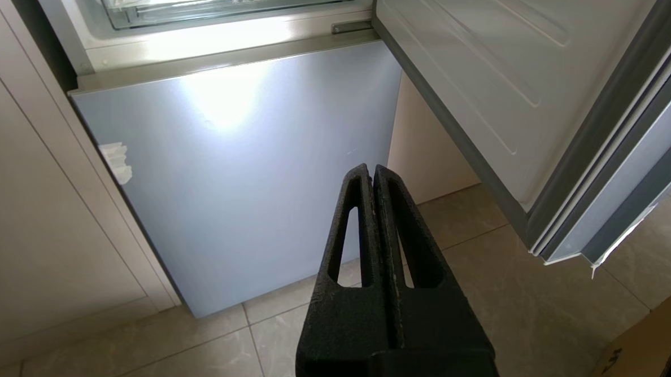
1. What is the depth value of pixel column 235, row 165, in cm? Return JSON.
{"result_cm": 77.9}
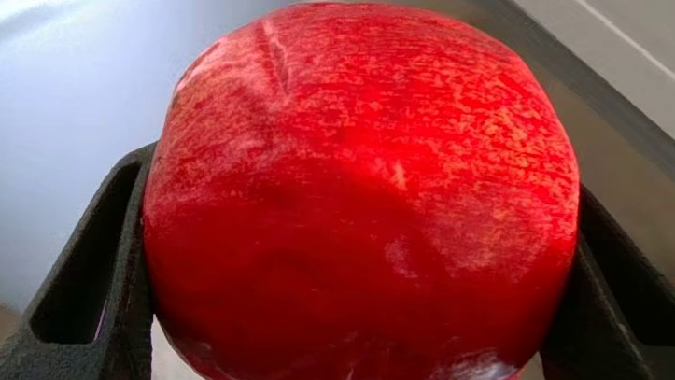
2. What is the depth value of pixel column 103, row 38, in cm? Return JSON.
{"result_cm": 65.5}
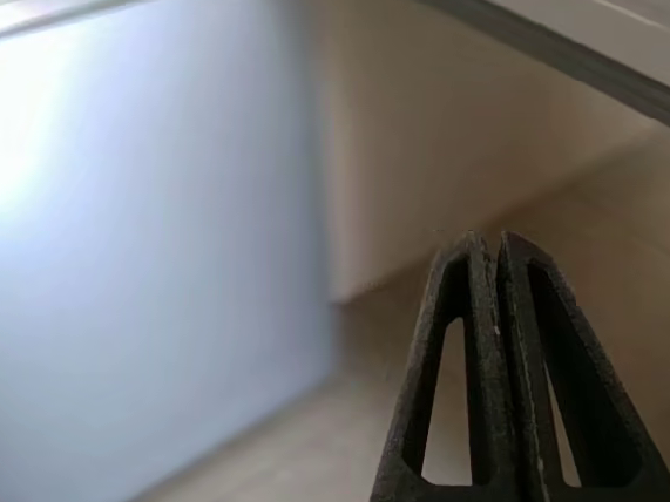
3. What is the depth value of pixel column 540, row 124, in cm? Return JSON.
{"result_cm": 131.9}
